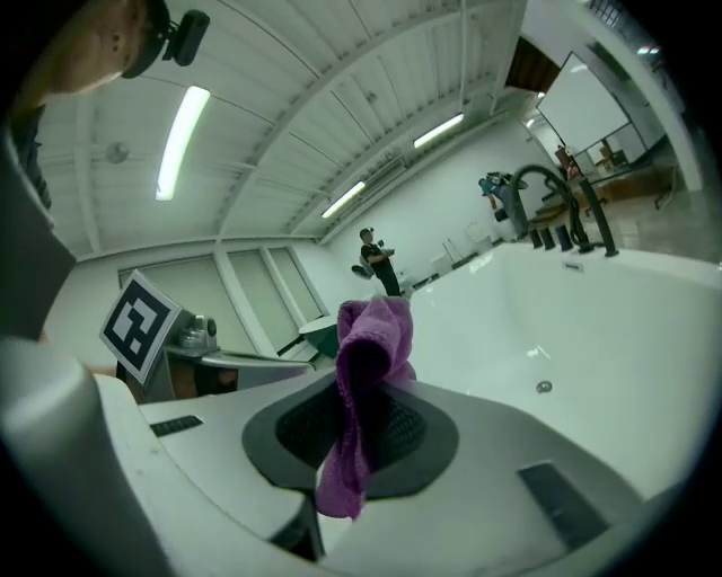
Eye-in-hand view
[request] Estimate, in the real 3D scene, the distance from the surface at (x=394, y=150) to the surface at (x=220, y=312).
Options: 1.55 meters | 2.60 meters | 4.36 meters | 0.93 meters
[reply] 4.36 meters
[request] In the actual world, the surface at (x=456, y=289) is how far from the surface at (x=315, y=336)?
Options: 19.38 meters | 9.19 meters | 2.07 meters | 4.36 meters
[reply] 2.07 meters
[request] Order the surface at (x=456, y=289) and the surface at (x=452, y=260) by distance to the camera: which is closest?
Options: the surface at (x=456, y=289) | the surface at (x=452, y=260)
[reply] the surface at (x=456, y=289)
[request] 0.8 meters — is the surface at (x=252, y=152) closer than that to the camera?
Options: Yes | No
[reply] No
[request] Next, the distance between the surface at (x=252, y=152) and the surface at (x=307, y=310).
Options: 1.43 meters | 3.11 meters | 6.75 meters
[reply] 3.11 meters
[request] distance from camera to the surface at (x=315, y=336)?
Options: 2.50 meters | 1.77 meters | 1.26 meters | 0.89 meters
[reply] 2.50 meters
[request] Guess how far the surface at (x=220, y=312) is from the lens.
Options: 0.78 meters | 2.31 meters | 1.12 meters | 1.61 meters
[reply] 2.31 meters
